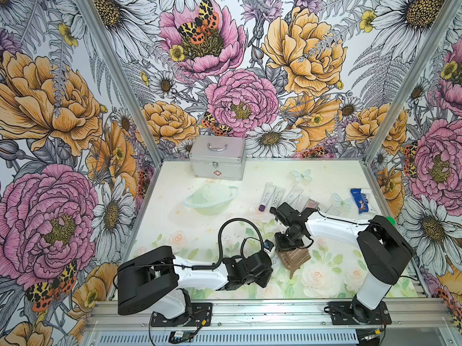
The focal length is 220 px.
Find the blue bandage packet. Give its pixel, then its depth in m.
(360, 199), 1.030 m
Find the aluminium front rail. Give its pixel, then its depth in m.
(244, 323), 0.743 m
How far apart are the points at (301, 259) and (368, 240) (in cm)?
43.9
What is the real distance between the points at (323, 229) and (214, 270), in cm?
31.3
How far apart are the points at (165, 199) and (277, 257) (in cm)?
59.9
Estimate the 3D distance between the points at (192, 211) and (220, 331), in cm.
49.4
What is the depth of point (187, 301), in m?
0.660
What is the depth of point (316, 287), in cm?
81.7
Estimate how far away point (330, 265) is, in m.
0.868
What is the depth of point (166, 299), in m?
0.544
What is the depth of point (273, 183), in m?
1.135
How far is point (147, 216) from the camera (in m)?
1.019
